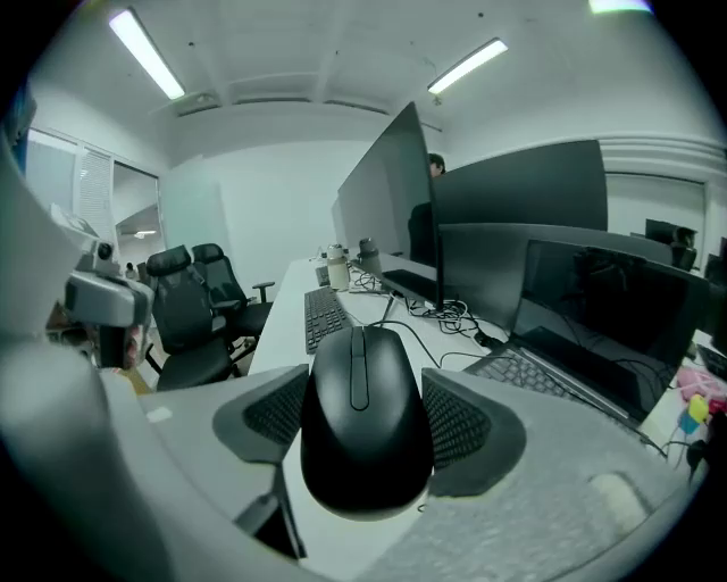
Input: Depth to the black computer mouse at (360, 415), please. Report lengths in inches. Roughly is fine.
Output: Somewhere near 3 inches.
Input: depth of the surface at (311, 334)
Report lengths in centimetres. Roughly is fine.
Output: The surface at (311, 334) sits about 42 centimetres away.
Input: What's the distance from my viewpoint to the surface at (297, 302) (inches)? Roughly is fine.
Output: The depth is 27 inches.
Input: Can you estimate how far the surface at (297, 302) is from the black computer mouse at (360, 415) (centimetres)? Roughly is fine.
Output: Estimated: 68 centimetres.
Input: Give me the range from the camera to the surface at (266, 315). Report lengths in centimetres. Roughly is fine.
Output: Roughly 132 centimetres.
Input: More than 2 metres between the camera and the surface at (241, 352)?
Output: No.
